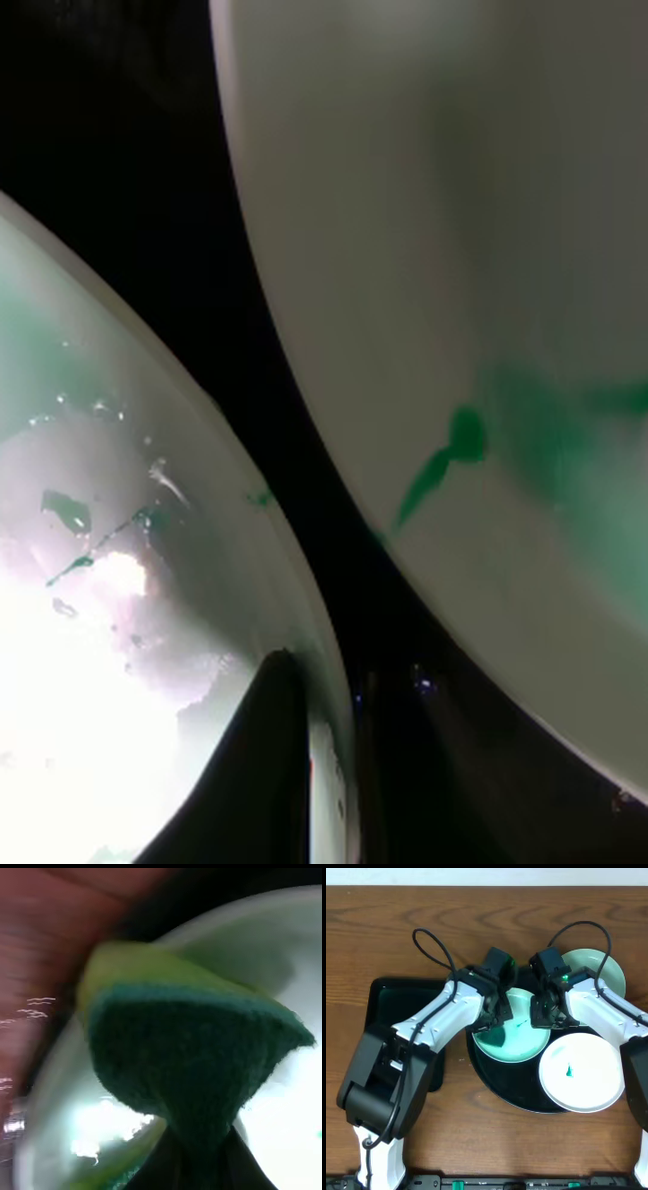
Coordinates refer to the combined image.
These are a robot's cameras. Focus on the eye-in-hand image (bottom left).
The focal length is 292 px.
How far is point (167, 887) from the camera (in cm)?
8.9
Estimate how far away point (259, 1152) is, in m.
0.13
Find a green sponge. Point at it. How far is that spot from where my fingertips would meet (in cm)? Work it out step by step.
Where the fingertips would meet: at (198, 1132), depth ≈ 9.5 cm
Green sponge: at (190, 1055), depth ≈ 7.8 cm
Forward = object depth - fingertip depth = 7.8 - 9.5 = -1.7 cm
Right of the fingertips ≈ -0.2 cm
Down from the fingertips ≈ -2.7 cm
Distance = sqrt(forward^2 + right^2 + down^2) = sqrt((-1.7)^2 + (-0.2)^2 + (-2.7)^2) = 3.2 cm
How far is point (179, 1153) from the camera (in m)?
0.08
